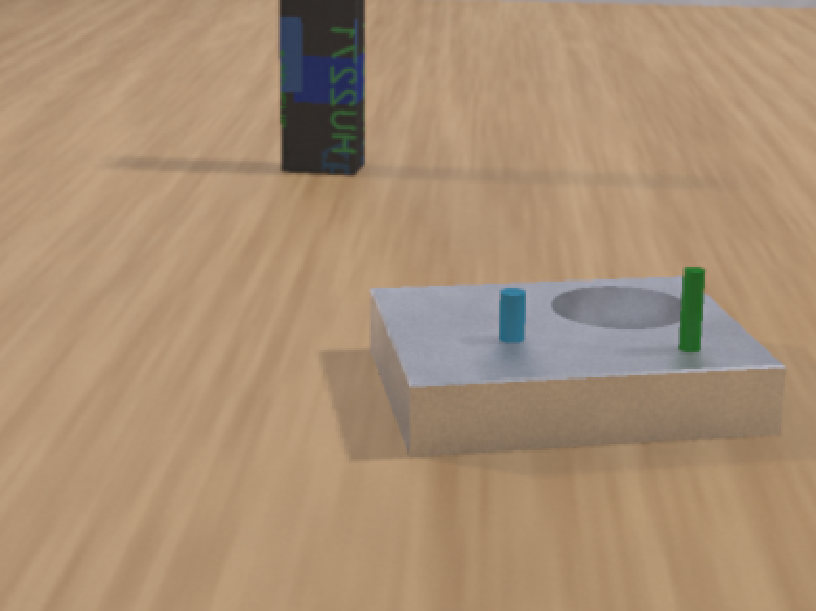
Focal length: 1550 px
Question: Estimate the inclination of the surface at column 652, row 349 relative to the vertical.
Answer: About 90°.

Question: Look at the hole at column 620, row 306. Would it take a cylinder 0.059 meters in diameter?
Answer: No.

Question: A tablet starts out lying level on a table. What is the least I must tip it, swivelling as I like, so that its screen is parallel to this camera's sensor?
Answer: About 72°.

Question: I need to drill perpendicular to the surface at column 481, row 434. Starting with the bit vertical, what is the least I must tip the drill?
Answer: About 90°.

